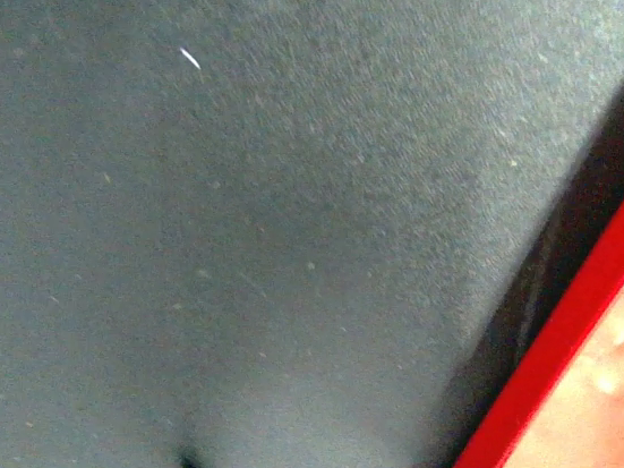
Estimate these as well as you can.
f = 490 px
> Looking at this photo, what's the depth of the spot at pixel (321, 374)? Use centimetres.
Approximately 9.7 cm.
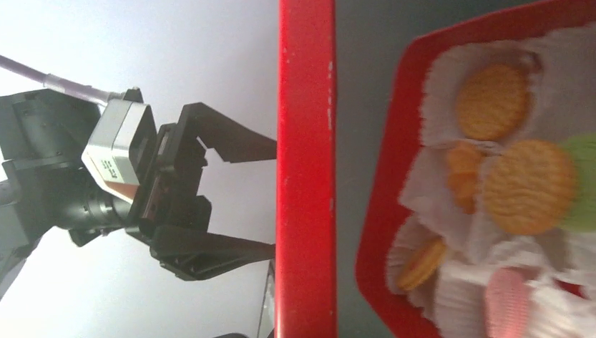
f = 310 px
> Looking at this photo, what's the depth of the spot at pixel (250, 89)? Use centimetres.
Approximately 60.4 cm.
